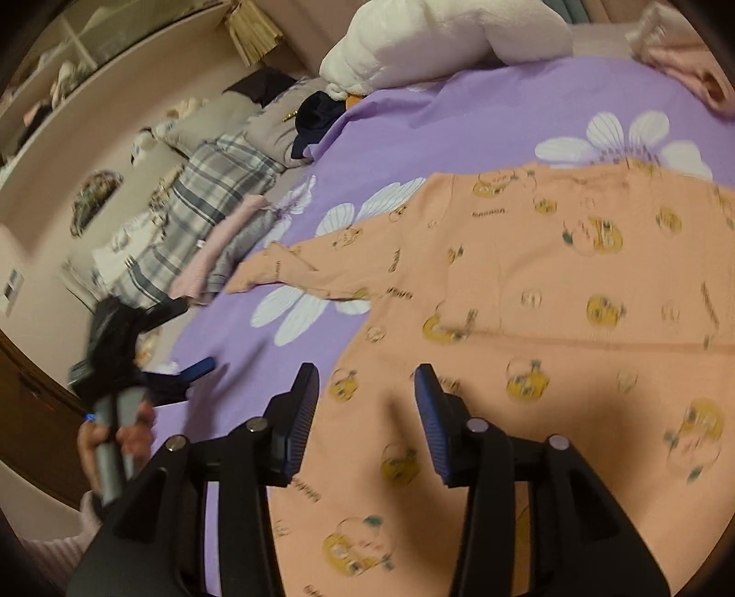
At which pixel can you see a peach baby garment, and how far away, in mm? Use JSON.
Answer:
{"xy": [551, 298], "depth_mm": 143}

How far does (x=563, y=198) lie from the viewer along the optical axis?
187mm

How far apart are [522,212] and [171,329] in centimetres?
71.0

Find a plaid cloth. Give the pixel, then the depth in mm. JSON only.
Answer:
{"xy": [206, 201], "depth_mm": 701}

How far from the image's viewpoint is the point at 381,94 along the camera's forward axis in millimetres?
425

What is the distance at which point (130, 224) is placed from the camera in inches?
26.33

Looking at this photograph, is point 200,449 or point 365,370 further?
point 365,370

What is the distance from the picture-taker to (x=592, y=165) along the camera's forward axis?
0.188 metres

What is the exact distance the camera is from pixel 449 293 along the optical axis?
192mm

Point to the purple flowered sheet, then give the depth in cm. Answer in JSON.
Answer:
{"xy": [460, 123], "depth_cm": 35.1}

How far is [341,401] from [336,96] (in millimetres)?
661

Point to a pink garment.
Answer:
(679,59)

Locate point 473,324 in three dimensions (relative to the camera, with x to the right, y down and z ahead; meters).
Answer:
(0.066, 0.015, 0.167)

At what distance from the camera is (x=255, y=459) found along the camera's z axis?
0.065m

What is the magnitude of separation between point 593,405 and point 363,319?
18.3 centimetres

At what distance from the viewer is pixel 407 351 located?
0.600 feet

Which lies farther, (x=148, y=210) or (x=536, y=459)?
(x=148, y=210)

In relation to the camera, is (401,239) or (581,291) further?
(401,239)

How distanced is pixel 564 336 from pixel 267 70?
1.710m

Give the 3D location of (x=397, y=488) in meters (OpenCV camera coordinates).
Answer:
(0.016, 0.105, 0.131)

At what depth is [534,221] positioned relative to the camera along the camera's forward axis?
0.616 ft
